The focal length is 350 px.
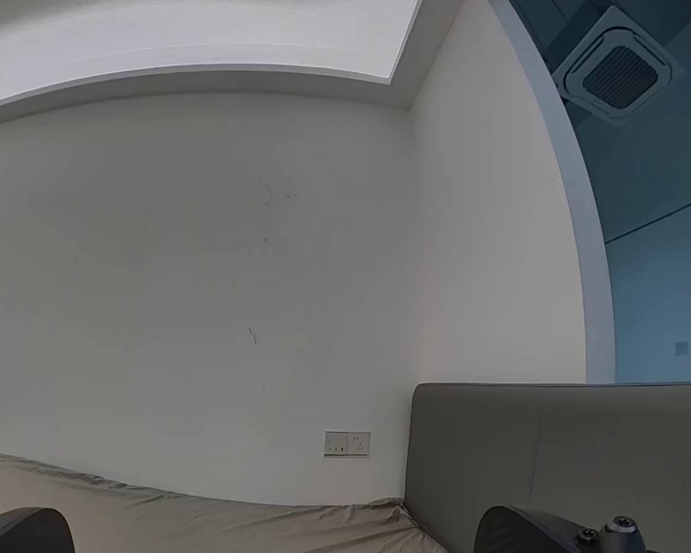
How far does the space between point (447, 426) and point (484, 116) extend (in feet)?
3.27

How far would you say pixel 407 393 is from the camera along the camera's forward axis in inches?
53.83

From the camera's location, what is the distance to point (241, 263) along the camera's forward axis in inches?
54.23

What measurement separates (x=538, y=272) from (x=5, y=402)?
203.2 centimetres

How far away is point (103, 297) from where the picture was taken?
121.7cm

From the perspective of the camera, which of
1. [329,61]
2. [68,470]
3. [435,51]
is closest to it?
[68,470]

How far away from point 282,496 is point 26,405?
1.19 m

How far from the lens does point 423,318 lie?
1468 mm

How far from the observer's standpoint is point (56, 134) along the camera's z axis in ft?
4.53

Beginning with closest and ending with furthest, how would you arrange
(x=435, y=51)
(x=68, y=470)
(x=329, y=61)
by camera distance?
(x=68, y=470)
(x=435, y=51)
(x=329, y=61)

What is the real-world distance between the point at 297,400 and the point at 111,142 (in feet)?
4.95

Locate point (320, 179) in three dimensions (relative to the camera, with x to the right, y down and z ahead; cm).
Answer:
(-10.2, -43.8, 155.9)

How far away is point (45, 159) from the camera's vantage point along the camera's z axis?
132.7 cm

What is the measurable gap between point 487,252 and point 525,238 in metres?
0.18

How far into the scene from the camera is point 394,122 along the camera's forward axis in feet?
5.73

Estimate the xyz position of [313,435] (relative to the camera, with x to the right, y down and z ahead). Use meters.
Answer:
(-0.109, 0.601, 1.247)

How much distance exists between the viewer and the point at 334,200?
1542 mm

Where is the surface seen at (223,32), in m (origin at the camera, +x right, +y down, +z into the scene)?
(-0.523, -1.242, 1.444)

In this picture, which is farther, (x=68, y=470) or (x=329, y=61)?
(x=329, y=61)

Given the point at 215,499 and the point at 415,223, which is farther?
the point at 415,223

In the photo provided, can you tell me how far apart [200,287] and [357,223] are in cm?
71.0

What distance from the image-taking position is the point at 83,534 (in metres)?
0.58

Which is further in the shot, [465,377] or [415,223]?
[415,223]
